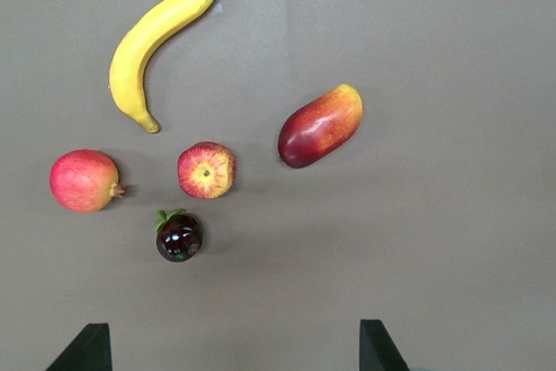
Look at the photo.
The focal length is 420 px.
The red-and-yellow mango-like fruit @ column 324, row 123 and the banana differ in distance from the gripper's fingertips, and the closer object is the red-and-yellow mango-like fruit.
Toward the banana, the small dark fruit @ column 179, row 232 must move in the image in this vertical direction: up.
To reach the small dark fruit @ column 179, row 232, the red-and-yellow mango-like fruit @ column 324, row 123 would have to move horizontally in the image, toward the left.
